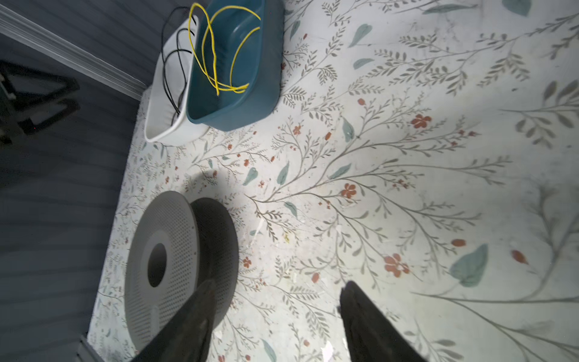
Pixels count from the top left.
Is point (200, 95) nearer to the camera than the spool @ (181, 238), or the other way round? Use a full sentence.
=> Between point (200, 95) and the spool @ (181, 238), the nearer to the camera turns out to be the spool @ (181, 238).
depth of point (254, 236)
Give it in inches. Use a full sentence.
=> The estimated depth of point (254, 236) from the camera is 11.0 in.
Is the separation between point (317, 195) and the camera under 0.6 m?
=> Yes
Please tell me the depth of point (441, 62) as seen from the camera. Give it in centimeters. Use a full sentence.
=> The camera sees point (441, 62) at a depth of 19.2 cm.
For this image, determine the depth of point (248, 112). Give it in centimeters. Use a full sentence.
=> The estimated depth of point (248, 112) from the camera is 28.7 cm.
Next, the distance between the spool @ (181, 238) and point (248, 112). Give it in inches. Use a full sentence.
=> The Euclidean distance from the spool @ (181, 238) to point (248, 112) measures 7.1 in.
